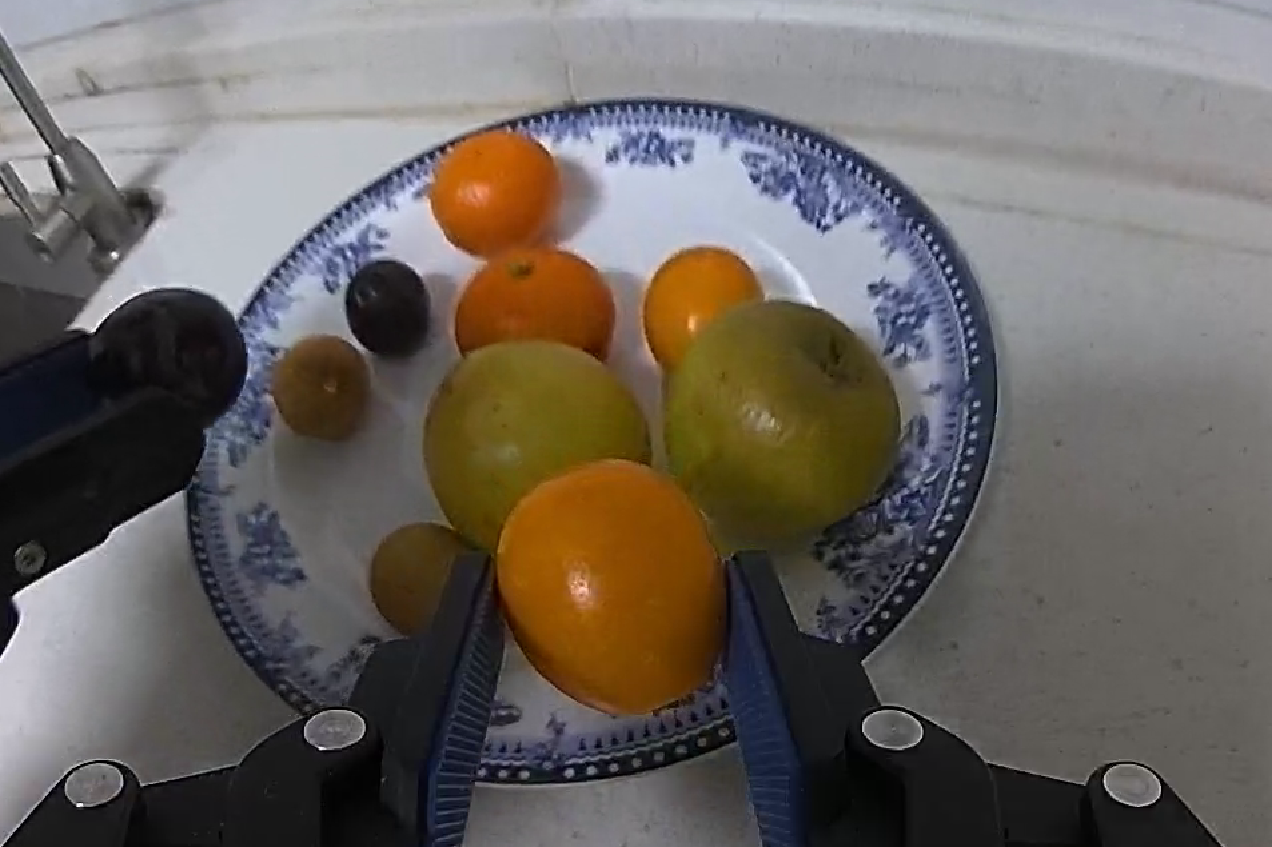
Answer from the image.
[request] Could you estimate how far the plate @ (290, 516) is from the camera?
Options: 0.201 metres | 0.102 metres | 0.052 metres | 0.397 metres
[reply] 0.201 metres
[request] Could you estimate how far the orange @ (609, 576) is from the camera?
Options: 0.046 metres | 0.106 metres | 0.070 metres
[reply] 0.106 metres
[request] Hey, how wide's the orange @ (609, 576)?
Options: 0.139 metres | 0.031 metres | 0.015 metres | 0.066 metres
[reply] 0.031 metres
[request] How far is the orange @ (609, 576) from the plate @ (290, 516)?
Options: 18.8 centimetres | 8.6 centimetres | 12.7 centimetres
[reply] 12.7 centimetres
